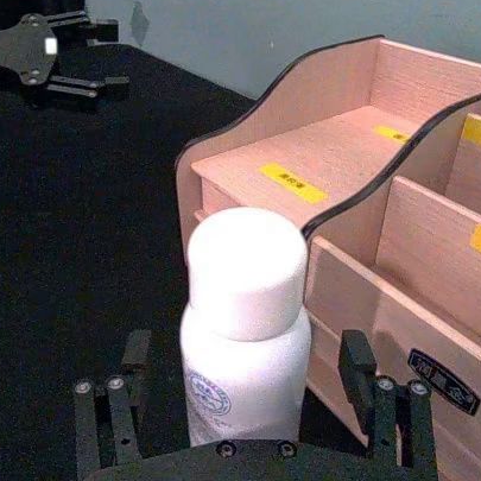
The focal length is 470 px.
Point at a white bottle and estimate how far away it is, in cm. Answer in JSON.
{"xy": [245, 326], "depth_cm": 13.2}
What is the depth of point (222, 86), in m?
0.68
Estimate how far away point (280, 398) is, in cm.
14.7
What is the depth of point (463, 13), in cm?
37.6
